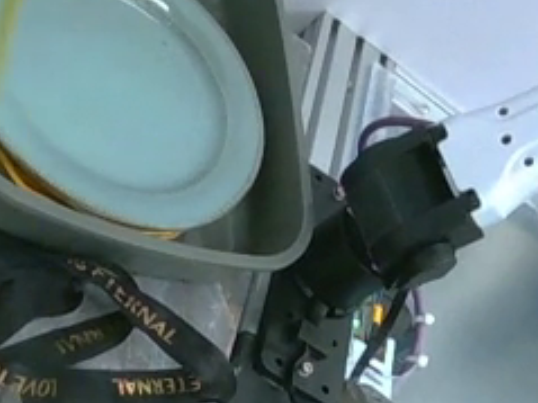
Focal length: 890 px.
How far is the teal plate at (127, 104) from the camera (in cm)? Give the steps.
Real size: about 18.0 cm
Edge pixels: (11, 54), (261, 128)
Apparent size = sqrt((261 - 11)^2 + (128 - 54)^2) = 261 px
Distance from the camera = focal length * real size / apparent size = 890 * 18.0 / 261 = 61.4 cm
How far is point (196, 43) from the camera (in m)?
0.635
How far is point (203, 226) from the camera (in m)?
0.556
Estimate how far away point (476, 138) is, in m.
0.522
